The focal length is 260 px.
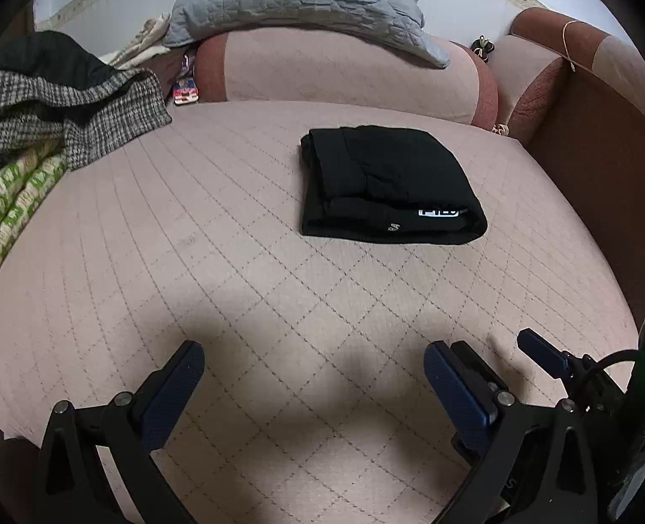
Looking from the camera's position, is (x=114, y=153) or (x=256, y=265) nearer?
(x=256, y=265)

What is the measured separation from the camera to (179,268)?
8.19 inches

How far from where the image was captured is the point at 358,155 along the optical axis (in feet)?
0.81

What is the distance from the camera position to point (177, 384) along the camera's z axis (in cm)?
7.7

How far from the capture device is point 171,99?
0.45 metres

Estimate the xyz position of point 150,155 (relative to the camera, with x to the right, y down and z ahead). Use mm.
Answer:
(-269, -170, 321)

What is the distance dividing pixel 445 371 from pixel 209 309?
0.557 feet

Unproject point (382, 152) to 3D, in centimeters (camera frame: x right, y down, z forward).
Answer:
(6.5, -11.7, 25.5)

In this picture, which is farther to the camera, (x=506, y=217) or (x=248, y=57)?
(x=248, y=57)

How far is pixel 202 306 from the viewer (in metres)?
0.19

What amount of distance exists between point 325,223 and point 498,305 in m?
0.19

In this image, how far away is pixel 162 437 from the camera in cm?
5.9

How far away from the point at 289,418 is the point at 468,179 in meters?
0.39

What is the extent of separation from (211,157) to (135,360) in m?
0.28

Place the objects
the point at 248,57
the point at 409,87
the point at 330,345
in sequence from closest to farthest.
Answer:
1. the point at 330,345
2. the point at 248,57
3. the point at 409,87

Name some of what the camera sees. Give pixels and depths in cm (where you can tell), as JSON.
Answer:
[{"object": "brown armrest", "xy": [591, 130]}, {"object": "pink quilted sofa seat", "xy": [231, 277], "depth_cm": 20.9}, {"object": "grey quilted pillow", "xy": [300, 12]}]

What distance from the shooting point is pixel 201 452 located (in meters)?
0.12

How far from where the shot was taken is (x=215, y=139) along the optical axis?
1.149 ft
